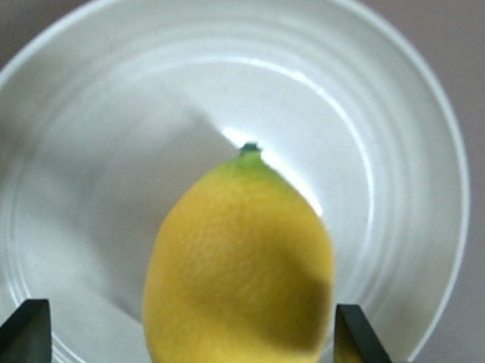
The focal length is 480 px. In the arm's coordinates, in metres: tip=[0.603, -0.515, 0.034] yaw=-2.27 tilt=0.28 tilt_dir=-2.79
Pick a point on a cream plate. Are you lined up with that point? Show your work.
Cream plate: at (179, 67)
Where the gripper would land: (193, 326)
Offset right in the picture ~ 0.002 m
Offset up in the picture ~ 0.086 m
Picture right, in the arm's axes = (cos(yaw), sin(yaw)) = (cos(-2.27), sin(-2.27)) = (-0.644, -0.765)
Picture up, in the arm's axes = (-sin(yaw), cos(yaw)) = (0.765, -0.644)
Move = offset right * picture right + offset up * picture up = 0.002 * (-0.644, -0.765) + 0.086 * (0.765, -0.644) = (0.065, -0.057) m
New position = tip + move = (0.603, -0.515) + (0.065, -0.057) = (0.668, -0.572) m
Distance to move = sqrt(0.065**2 + (-0.057)**2) = 0.086 m
Lined up (within 0.02 m)? 0.086 >= 0.02, so no
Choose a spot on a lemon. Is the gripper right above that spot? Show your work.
Lemon: at (240, 269)
Where the gripper would land: (193, 326)
Offset right in the picture ~ 0.009 m
Offset up in the picture ~ 0.034 m
Picture right, in the arm's axes = (cos(yaw), sin(yaw)) = (cos(-2.27), sin(-2.27)) = (-0.644, -0.765)
Picture up, in the arm's axes = (-sin(yaw), cos(yaw)) = (0.765, -0.644)
Move = offset right * picture right + offset up * picture up = 0.009 * (-0.644, -0.765) + 0.034 * (0.765, -0.644) = (0.020, -0.029) m
New position = tip + move = (0.603, -0.515) + (0.020, -0.029) = (0.623, -0.544) m
Distance to move = sqrt(0.020**2 + (-0.029)**2) = 0.035 m
Lined up (within 0.02 m)? 0.035 >= 0.02, so no
